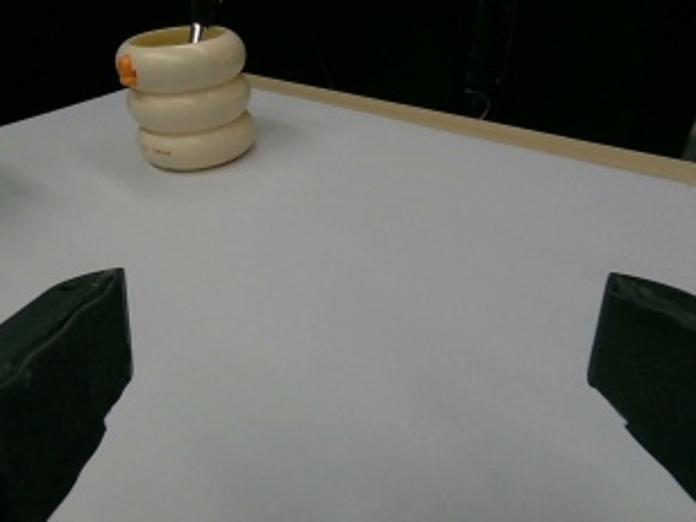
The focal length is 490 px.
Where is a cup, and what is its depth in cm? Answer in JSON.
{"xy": [184, 82], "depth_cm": 37.1}
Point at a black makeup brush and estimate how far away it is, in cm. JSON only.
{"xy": [209, 5], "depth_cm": 41.0}
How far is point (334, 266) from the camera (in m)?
0.29
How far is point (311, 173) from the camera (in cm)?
39.6
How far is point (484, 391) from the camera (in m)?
0.21
